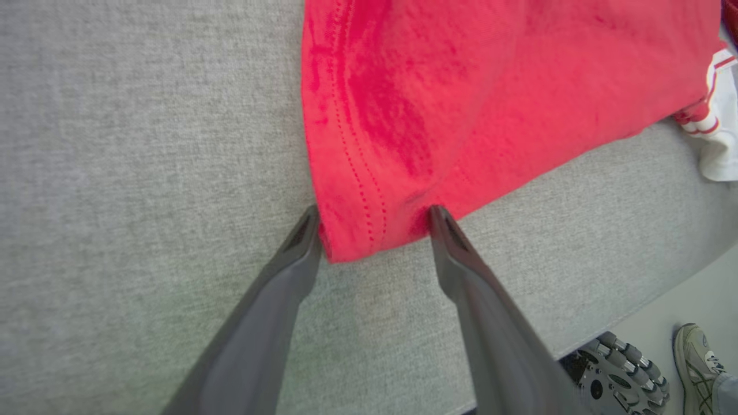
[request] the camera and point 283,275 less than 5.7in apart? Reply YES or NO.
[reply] YES
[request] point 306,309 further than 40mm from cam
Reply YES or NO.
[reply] YES
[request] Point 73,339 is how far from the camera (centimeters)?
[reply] Looks like 7.7cm.
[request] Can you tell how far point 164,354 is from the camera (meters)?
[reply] Looks like 0.084m.
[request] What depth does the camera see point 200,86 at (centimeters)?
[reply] I'd estimate 9.7cm.
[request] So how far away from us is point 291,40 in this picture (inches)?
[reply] 4.4in, roughly.
